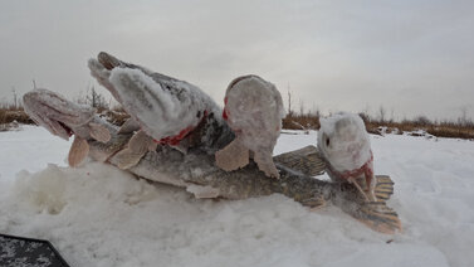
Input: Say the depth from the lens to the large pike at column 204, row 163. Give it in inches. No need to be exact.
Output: 24 in
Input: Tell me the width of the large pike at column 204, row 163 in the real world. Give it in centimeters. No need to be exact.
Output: 11 cm
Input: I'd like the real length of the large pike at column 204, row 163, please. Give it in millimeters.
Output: 541 mm
